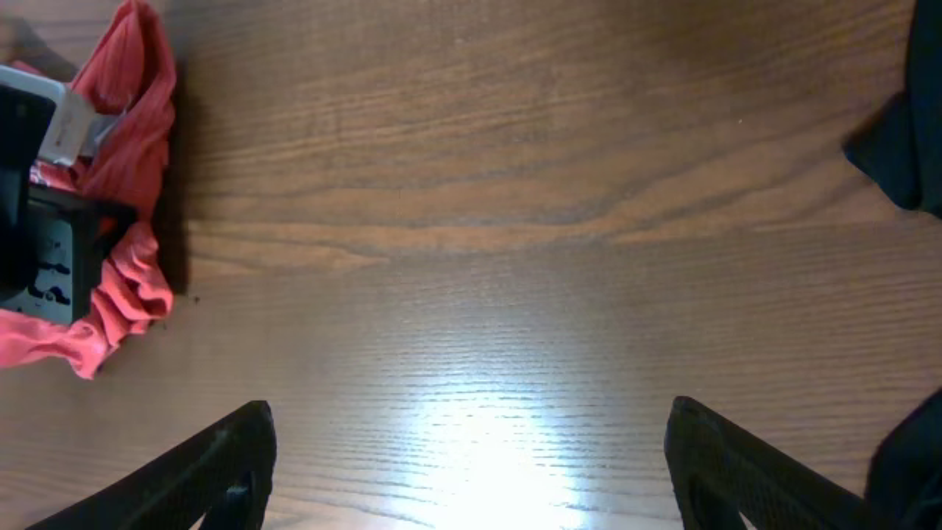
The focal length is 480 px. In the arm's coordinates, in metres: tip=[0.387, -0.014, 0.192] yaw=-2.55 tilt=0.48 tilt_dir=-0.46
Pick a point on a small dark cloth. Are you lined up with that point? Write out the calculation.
Small dark cloth: at (894, 149)
Spot straight below the gripper: (552, 316)
Offset right in the image ~ 0.168 m
Offset up in the image ~ 0.091 m
Image right, in the arm's axes = (cos(yaw), sin(yaw)) = (cos(-2.55), sin(-2.55)) = (-0.830, -0.558)
Image up, in the arm's axes = (-sin(yaw), cos(yaw)) = (0.558, -0.830)
Move = offset right * image right + offset up * image up = 0.168 * (-0.830, -0.558) + 0.091 * (0.558, -0.830) = (-0.089, -0.169) m
New position = tip + move = (0.387, -0.014) + (-0.089, -0.169) = (0.298, -0.183) m
Distance to move = sqrt((-0.089)**2 + (-0.169)**2) = 0.191 m
Lined up (within 0.02 m)? 0.191 >= 0.02, so no
